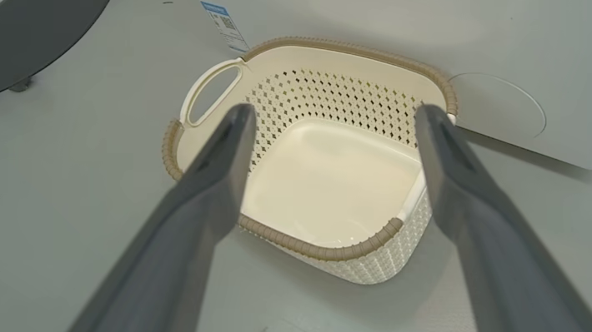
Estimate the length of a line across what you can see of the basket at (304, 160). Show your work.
Actual size ≈ 24.2 cm
Edge pixels: (265, 240), (362, 47)
Size in pixels = sqrt((362 - 265)^2 + (240 - 47)^2) = 216 px
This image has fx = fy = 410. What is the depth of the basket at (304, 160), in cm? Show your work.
Depth = focal length * actual size / size in pixels = 410 * 24.2 / 216 = 45.9 cm
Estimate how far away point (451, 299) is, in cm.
40.1
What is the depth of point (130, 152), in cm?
67.9
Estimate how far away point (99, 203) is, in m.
0.618
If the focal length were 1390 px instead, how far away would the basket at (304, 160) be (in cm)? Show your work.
Depth = focal length * actual size / size in pixels = 1390 * 24.2 / 216 = 155.7 cm
